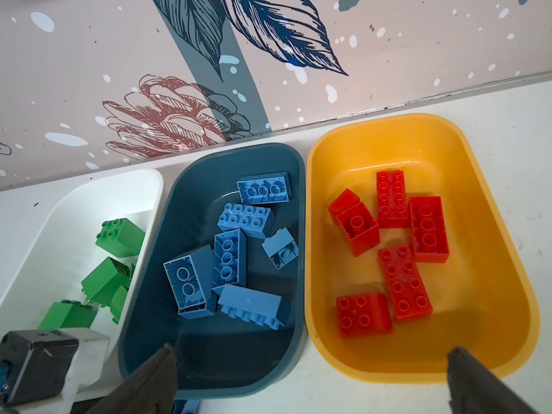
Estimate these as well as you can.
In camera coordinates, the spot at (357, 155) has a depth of 332 millimeters.
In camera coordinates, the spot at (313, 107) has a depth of 446 millimeters.
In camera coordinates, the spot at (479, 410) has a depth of 70 millimeters.
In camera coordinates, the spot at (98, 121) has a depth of 511 millimeters.
